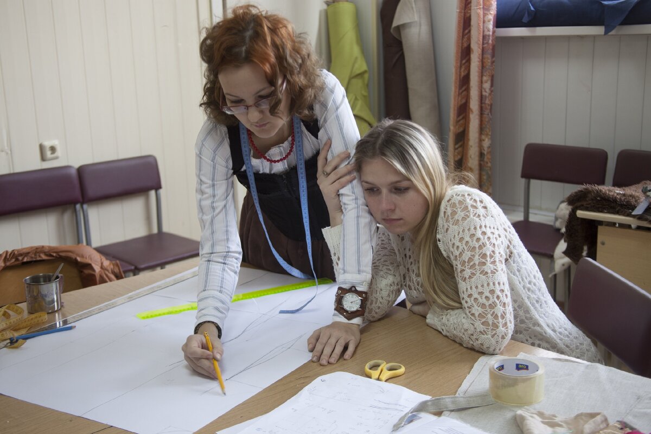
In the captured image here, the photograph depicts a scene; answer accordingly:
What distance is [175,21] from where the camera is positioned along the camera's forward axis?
3549 millimetres

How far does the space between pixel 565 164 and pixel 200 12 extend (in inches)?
81.2

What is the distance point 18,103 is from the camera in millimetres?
3006

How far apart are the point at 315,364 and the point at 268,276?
0.64m

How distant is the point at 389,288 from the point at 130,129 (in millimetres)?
2249

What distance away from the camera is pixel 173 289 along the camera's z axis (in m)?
1.95

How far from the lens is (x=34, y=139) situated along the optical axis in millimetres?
3088

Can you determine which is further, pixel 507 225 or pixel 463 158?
pixel 463 158

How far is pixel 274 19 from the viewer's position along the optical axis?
60.5 inches

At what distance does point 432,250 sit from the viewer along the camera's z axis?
1.55m

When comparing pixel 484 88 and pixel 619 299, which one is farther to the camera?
pixel 484 88

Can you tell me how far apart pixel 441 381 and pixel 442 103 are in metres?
2.87

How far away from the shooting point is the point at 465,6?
11.4ft

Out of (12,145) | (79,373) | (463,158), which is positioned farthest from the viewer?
(463,158)

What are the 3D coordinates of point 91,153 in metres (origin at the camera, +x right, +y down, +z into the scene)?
(-1.16, -0.32, 3.32)

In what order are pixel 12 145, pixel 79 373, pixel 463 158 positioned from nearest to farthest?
pixel 79 373, pixel 12 145, pixel 463 158

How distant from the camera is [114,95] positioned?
3.36 metres

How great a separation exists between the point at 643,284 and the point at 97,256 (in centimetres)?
200

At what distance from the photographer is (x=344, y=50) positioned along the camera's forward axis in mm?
3893

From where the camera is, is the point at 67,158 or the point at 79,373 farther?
the point at 67,158

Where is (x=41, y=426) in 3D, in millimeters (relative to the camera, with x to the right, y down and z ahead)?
(-522, 386, 1235)

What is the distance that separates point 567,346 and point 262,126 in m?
0.91

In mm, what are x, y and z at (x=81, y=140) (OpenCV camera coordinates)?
(-1190, -374, 3270)
